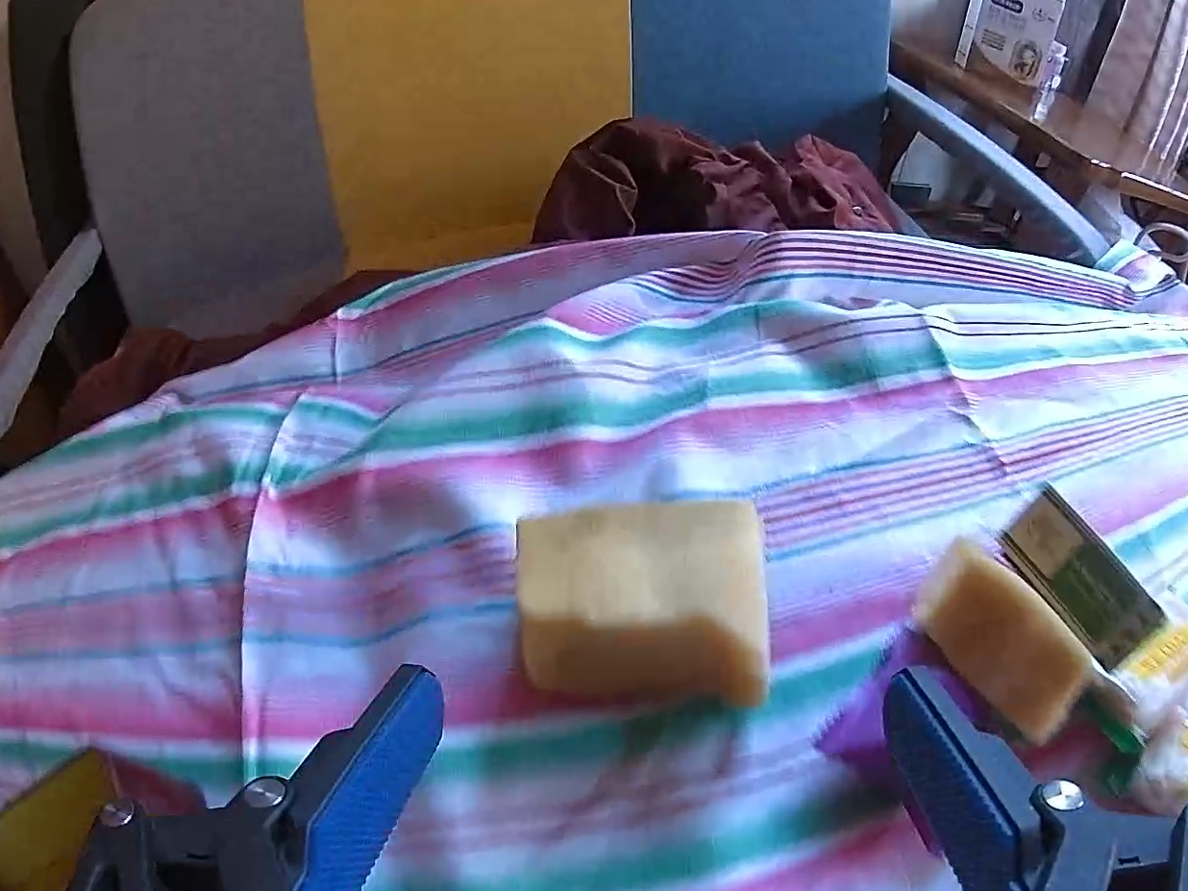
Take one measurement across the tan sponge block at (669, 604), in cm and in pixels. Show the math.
Physical size ≈ 6.6 cm
Edges: (517, 607), (767, 603)
Size in the image = sqrt((767 - 517)^2 + (607 - 603)^2) = 250 px
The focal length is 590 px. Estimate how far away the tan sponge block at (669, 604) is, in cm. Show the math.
Distance = focal length * physical size / size in the image = 590 * 6.6 / 250 = 15.6 cm
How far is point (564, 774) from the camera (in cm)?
17.1
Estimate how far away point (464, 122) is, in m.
0.555
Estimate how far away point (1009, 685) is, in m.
0.157
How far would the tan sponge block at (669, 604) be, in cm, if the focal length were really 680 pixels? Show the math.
Distance = focal length * physical size / size in the image = 680 * 6.6 / 250 = 18.0 cm
